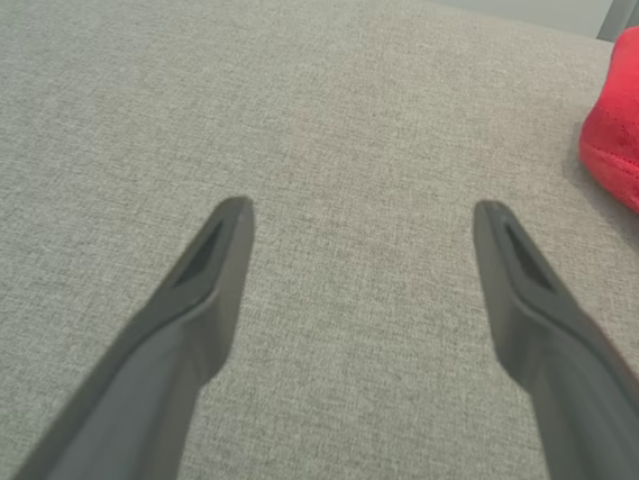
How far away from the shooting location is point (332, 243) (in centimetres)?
22.4

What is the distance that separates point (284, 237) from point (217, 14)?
201mm

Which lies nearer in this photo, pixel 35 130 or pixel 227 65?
pixel 35 130

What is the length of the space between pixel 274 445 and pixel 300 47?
23.6 cm

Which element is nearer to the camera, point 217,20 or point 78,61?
point 78,61

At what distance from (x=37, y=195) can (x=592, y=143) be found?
24.8 centimetres

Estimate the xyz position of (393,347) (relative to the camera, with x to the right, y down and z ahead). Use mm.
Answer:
(26, 38, 197)

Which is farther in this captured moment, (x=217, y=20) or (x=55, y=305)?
(x=217, y=20)

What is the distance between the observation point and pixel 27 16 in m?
0.334

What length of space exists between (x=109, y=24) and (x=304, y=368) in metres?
0.256

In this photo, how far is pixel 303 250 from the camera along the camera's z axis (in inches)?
8.67

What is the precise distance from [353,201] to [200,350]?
6.45 inches

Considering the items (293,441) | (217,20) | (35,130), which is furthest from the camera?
(217,20)

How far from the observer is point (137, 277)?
0.684 ft

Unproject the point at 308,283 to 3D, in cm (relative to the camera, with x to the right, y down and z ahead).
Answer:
(-0.4, 1.6, 21.1)

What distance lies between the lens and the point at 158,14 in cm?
34.7

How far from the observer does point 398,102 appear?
29.3 centimetres

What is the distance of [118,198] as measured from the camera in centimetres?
23.2

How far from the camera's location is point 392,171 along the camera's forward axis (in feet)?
0.834

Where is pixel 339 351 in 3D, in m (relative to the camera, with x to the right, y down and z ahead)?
(0.007, 0.038, 0.195)

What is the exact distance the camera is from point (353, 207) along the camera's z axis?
0.238m

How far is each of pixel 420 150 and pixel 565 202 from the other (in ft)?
0.237

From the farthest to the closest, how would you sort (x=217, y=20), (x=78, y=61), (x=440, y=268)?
(x=217, y=20), (x=78, y=61), (x=440, y=268)
